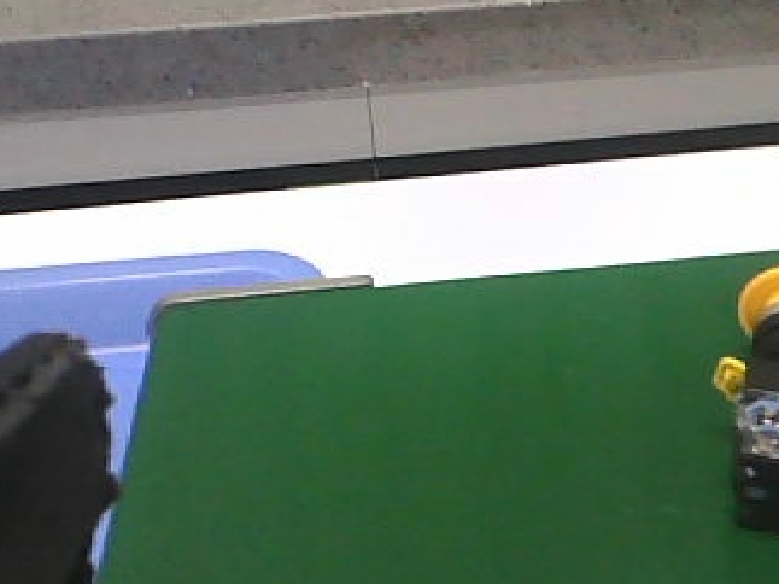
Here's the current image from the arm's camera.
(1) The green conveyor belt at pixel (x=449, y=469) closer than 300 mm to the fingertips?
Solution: Yep.
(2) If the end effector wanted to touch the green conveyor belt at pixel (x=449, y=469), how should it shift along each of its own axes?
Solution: Left 8 mm, down 147 mm, forward 201 mm.
